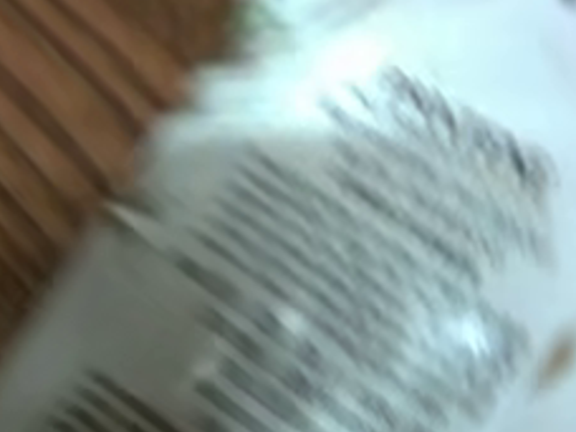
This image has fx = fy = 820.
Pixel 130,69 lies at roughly 12.9 cm from the camera.
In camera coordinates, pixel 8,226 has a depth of 12.3 cm.
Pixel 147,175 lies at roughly 12.1 cm from the camera.
